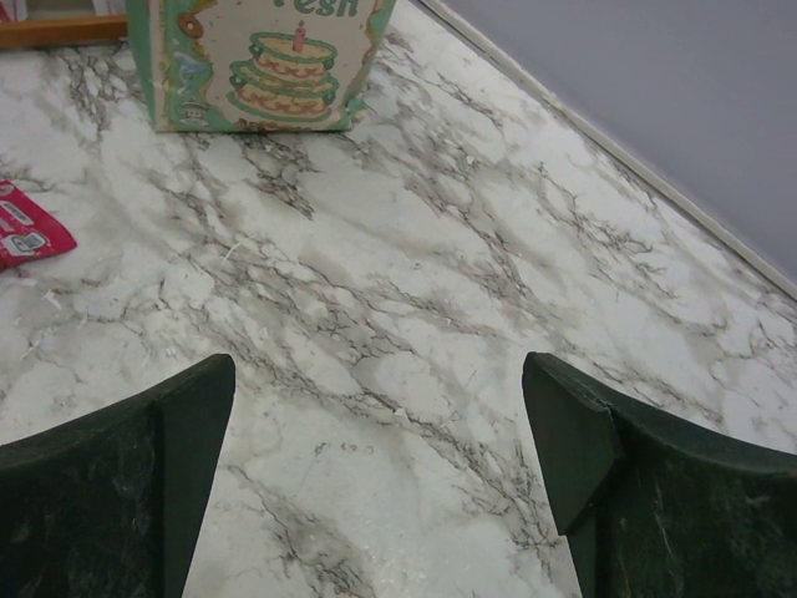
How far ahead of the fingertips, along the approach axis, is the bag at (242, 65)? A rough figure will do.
31 cm.
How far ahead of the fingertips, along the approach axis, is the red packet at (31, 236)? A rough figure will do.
20 cm.
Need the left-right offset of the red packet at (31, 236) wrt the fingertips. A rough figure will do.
Left: 27 cm.
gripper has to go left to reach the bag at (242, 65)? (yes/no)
Yes.
